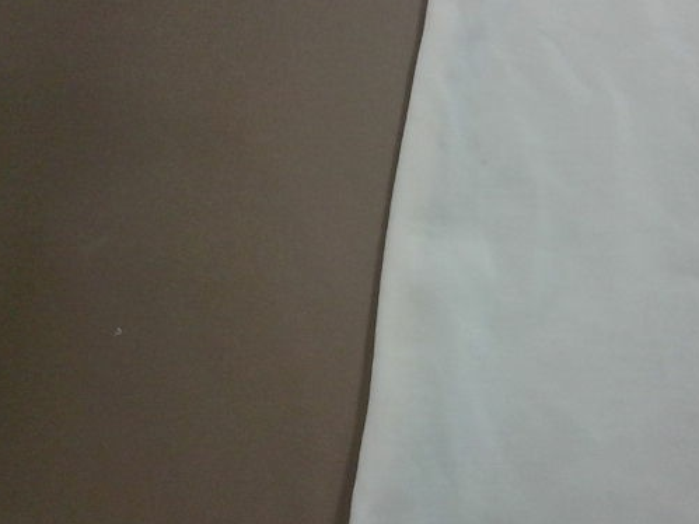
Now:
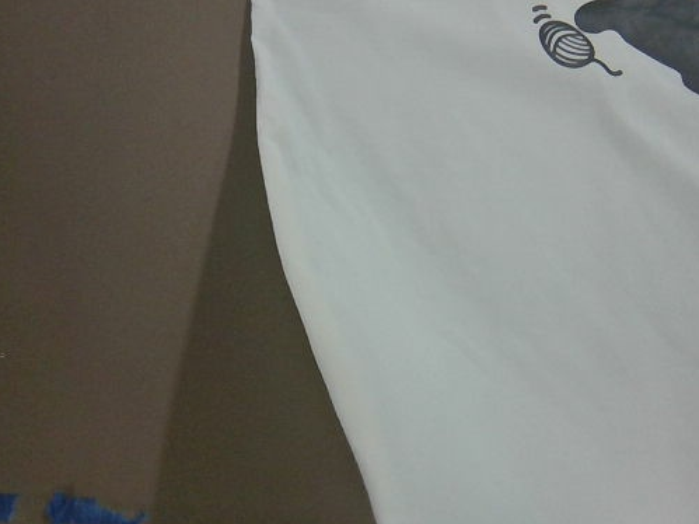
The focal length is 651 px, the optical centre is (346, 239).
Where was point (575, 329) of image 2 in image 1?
out of view
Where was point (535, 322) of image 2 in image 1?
out of view
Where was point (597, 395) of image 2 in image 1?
out of view
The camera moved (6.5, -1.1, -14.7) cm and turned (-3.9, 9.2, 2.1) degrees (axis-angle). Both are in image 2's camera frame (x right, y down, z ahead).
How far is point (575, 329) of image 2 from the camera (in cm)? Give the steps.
Same point in image 1: out of view, so can't triangulate
Depth ≈ 30.0 cm
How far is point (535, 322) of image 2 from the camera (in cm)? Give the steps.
Same point in image 1: out of view, so can't triangulate
Depth ≈ 29.7 cm
